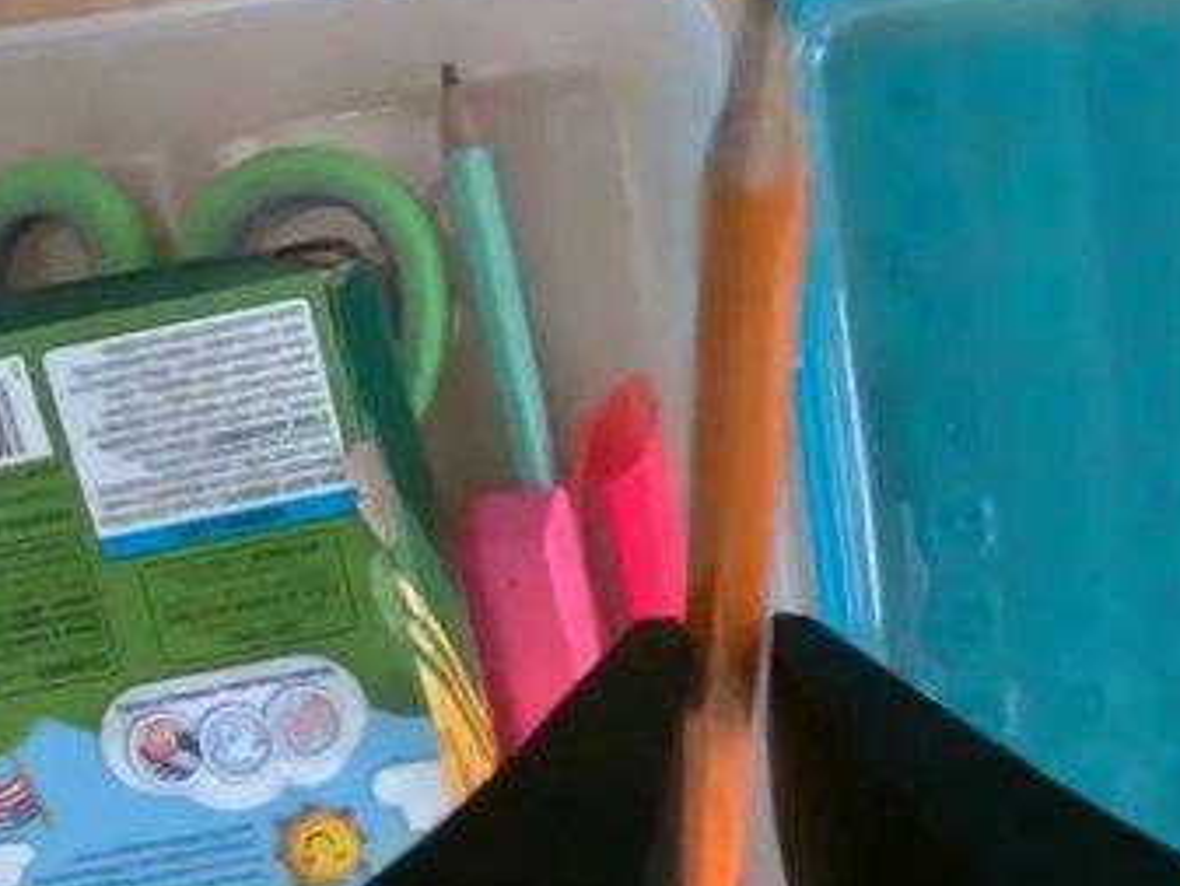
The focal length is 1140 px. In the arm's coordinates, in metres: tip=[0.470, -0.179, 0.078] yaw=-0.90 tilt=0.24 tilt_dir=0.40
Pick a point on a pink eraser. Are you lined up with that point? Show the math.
Pink eraser: pixel (519, 586)
Spot straight below the gripper: (669, 535)
Gap right in the picture: about -0.023 m
Gap up in the picture: about -0.008 m
Picture right, in the arm's axes = (cos(yaw), sin(yaw)) = (cos(-0.90), sin(-0.90)) = (0.622, -0.783)
Picture up, in the arm's axes = (-sin(yaw), cos(yaw)) = (0.783, 0.622)
Move = gap right * picture right + gap up * picture up = -0.023 * (0.622, -0.783) + (-0.008) * (0.783, 0.622) = (-0.021, 0.013) m
New position = tip + move = (0.470, -0.179) + (-0.021, 0.013) = (0.449, -0.166) m
Length of the move = sqrt((-0.021)^2 + 0.013^2) = 0.025 m
Lined up (within 0.02 m)? 0.025 >= 0.02, so no
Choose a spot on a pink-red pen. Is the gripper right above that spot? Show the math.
Pink-red pen: pixel (625, 485)
Spot straight below the gripper: (669, 535)
Gap right in the picture: about -0.007 m
Gap up in the picture: about 0.008 m
Picture right, in the arm's axes = (cos(yaw), sin(yaw)) = (cos(-0.90), sin(-0.90)) = (0.622, -0.783)
Picture up, in the arm's axes = (-sin(yaw), cos(yaw)) = (0.783, 0.622)
Move = gap right * picture right + gap up * picture up = -0.007 * (0.622, -0.783) + 0.008 * (0.783, 0.622) = (0.002, 0.010) m
New position = tip + move = (0.470, -0.179) + (0.002, 0.010) = (0.472, -0.169) m
Length of the move = sqrt(0.002^2 + 0.010^2) = 0.010 m
Lined up (within 0.02 m)? 0.010 < 0.02, so yes
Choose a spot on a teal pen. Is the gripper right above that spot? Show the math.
Teal pen: pixel (505, 330)
Spot straight below the gripper: (669, 535)
Gap right in the picture: about -0.024 m
Gap up in the picture: about 0.031 m
Picture right, in the arm's axes = (cos(yaw), sin(yaw)) = (cos(-0.90), sin(-0.90)) = (0.622, -0.783)
Picture up, in the arm's axes = (-sin(yaw), cos(yaw)) = (0.783, 0.622)
Move = gap right * picture right + gap up * picture up = -0.024 * (0.622, -0.783) + 0.031 * (0.783, 0.622) = (0.009, 0.038) m
New position = tip + move = (0.470, -0.179) + (0.009, 0.038) = (0.479, -0.141) m
Length of the move = sqrt(0.009^2 + 0.038^2) = 0.039 m
Lined up (within 0.02 m)? 0.039 >= 0.02, so no
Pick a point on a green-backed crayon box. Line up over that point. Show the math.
Green-backed crayon box: pixel (85, 607)
Spot straight below the gripper: (669, 535)
Gap right in the picture: about -0.075 m
Gap up in the picture: about -0.003 m
Picture right, in the arm's axes = (cos(yaw), sin(yaw)) = (cos(-0.90), sin(-0.90)) = (0.622, -0.783)
Picture up, in the arm's axes = (-sin(yaw), cos(yaw)) = (0.783, 0.622)
Move = gap right * picture right + gap up * picture up = -0.075 * (0.622, -0.783) + (-0.003) * (0.783, 0.622) = (-0.049, 0.057) m
New position = tip + move = (0.470, -0.179) + (-0.049, 0.057) = (0.421, -0.122) m
Length of the move = sqrt((-0.049)^2 + 0.057^2) = 0.075 m
Lined up before moving (within 0.02 m)? 0.075 >= 0.02, so no
